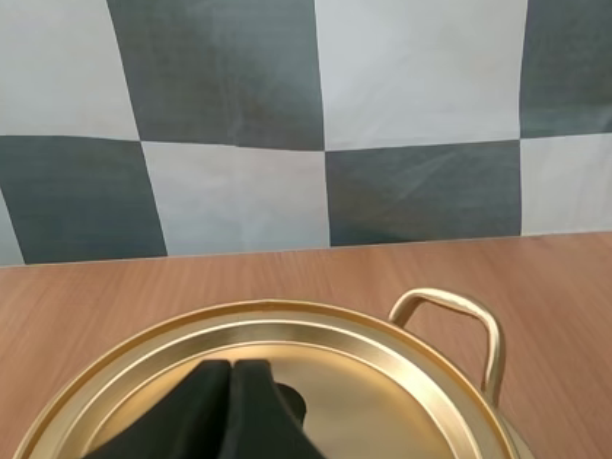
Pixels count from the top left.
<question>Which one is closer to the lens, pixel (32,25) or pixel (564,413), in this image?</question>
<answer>pixel (564,413)</answer>
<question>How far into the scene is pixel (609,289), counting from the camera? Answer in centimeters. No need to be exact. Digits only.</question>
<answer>39</answer>
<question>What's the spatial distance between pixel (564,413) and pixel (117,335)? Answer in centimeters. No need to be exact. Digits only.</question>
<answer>28</answer>
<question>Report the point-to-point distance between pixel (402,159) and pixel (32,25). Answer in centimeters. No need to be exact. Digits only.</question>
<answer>31</answer>
